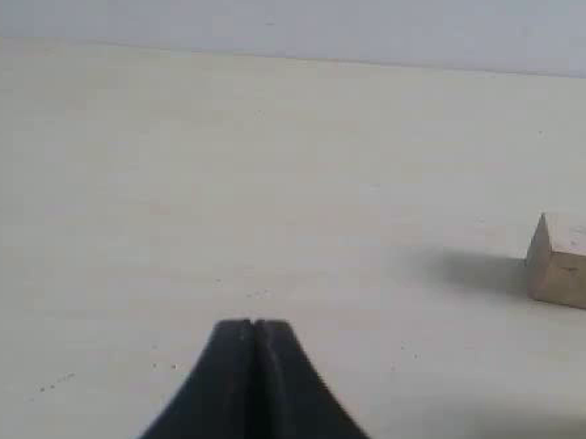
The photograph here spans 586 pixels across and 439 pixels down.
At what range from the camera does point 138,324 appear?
0.36m

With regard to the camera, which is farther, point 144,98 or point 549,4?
point 549,4

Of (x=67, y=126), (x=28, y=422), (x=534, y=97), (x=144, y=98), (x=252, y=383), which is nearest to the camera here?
(x=252, y=383)

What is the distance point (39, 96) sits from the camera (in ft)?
1.84

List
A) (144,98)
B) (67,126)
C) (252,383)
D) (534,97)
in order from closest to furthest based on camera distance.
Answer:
(252,383) → (67,126) → (144,98) → (534,97)

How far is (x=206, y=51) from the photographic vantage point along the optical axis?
0.67 metres

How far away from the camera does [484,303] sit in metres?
0.39

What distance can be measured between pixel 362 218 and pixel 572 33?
34.5 cm

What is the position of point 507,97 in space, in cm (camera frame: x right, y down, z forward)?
(20.2, -11.5, 62.3)

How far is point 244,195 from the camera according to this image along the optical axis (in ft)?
1.52

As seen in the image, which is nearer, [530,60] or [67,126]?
[67,126]

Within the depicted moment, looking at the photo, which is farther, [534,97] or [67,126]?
[534,97]

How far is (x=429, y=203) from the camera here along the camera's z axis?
47.2 cm

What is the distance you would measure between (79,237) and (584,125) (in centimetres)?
44.2

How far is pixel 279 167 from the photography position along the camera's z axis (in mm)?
497

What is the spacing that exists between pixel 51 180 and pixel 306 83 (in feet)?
0.89

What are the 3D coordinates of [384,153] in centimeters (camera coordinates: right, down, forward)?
(7.4, -5.3, 52.4)

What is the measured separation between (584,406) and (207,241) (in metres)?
0.23

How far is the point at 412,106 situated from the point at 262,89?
13.9cm

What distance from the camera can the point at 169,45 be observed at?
66.4 cm

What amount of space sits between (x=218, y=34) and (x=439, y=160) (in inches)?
10.85

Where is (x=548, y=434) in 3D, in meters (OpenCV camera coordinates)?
(0.121, 0.102, 0.324)

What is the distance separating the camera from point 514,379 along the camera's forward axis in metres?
0.35
